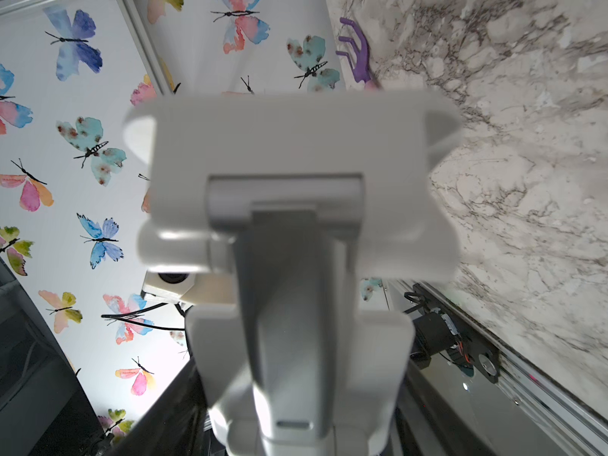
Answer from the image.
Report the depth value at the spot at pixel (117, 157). approximately 0.588m
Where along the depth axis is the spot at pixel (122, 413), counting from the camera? approximately 0.758m
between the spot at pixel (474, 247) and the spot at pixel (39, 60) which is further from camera the spot at pixel (39, 60)
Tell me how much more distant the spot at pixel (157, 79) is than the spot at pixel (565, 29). approximately 0.331m
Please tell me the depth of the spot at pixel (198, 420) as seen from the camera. approximately 0.080m
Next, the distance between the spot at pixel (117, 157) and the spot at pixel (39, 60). approximately 0.215m
